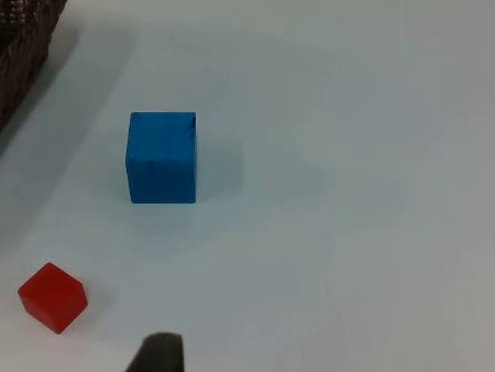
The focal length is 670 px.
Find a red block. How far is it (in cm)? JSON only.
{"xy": [53, 296], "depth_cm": 42.7}
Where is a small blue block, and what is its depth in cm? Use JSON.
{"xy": [161, 155], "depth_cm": 47.1}
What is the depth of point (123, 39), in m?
0.64
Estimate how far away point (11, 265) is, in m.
0.47
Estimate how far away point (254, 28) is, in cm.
65.3
